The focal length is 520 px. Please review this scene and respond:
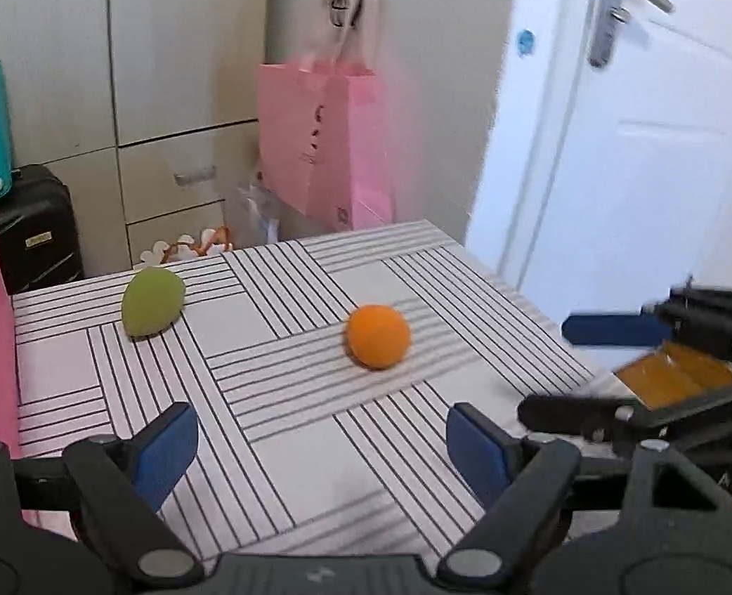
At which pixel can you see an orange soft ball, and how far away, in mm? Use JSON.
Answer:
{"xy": [378, 336], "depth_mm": 343}

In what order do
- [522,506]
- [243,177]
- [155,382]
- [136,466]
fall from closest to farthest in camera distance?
[522,506]
[136,466]
[155,382]
[243,177]

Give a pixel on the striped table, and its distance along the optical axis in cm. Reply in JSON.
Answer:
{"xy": [281, 468], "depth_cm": 27.9}

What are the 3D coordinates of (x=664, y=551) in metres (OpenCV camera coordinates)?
(0.041, 0.034, 0.057)

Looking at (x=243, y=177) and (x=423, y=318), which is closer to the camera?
(x=423, y=318)

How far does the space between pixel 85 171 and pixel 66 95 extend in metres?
0.172

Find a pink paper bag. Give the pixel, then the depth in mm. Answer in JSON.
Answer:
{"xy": [324, 144], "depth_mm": 848}

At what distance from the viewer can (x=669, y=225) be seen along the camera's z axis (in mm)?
1062

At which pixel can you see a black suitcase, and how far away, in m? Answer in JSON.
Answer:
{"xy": [36, 235], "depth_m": 0.742}

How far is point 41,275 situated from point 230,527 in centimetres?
74.0

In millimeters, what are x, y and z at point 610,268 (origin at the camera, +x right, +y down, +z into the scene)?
(511, -58, 1012)

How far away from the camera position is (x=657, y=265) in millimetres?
1143

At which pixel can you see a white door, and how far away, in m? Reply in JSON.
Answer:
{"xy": [662, 101], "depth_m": 0.799}

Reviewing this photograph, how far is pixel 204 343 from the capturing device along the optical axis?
351 millimetres

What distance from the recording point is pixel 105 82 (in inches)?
34.59

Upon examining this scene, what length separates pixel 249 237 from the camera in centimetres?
119.8

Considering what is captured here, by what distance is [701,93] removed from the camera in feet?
2.805

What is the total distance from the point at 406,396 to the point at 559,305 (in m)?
0.737

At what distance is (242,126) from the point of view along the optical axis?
1.148m

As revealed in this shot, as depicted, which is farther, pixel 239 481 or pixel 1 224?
pixel 1 224

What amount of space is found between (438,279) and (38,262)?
68.7 cm

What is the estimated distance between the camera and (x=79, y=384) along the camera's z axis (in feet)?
0.980
